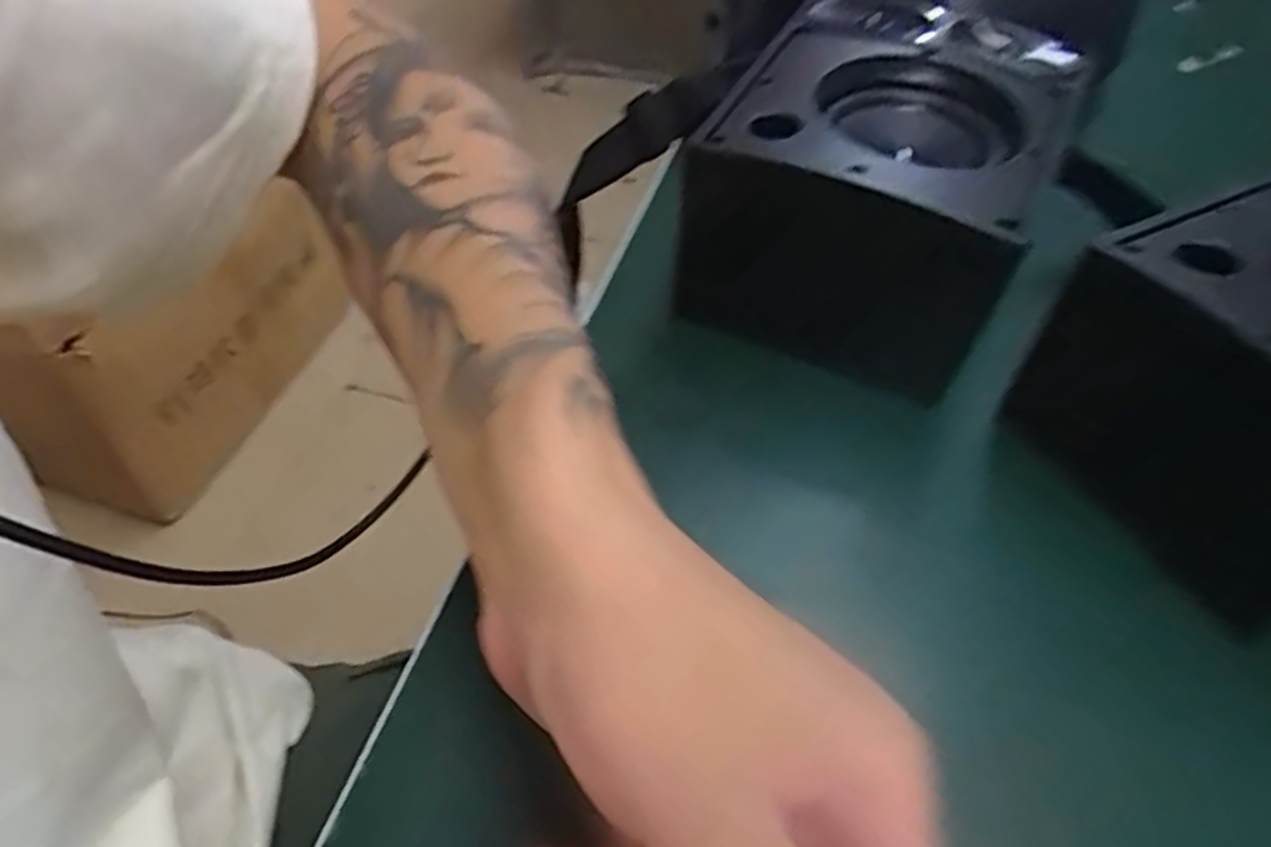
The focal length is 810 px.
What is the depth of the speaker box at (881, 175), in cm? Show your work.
Edges: (929, 2), (804, 360)
Physical span ≈ 15.2 cm
Span in pixels = √((929 - 804)² + (360 - 2)²) = 379 px
Depth = focal length · physical span / span in pixels = 810 · 15.2 / 379 = 32.5 cm
